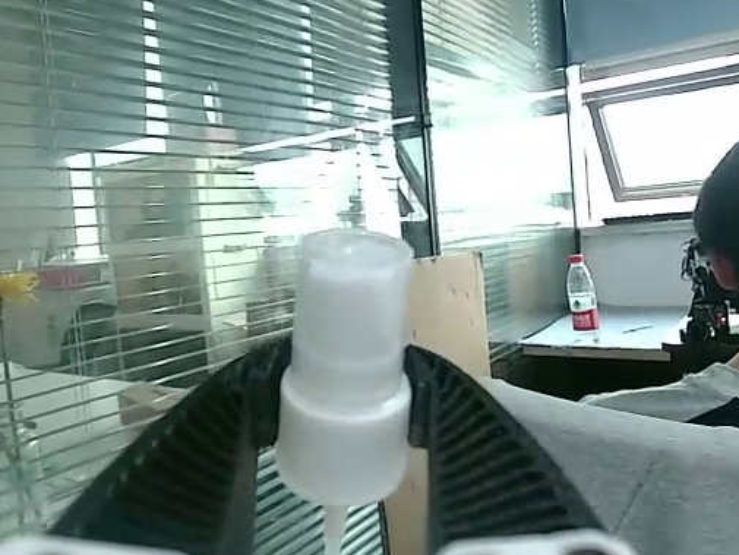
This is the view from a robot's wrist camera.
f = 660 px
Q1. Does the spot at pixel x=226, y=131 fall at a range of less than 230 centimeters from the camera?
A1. Yep

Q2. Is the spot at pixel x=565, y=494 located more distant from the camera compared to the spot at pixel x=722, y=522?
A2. Nope

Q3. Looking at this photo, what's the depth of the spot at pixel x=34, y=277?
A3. Around 79.2 centimeters

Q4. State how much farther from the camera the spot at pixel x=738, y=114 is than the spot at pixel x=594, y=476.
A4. Around 168.2 centimeters

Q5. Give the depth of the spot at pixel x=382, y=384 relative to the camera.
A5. Around 12.0 centimeters

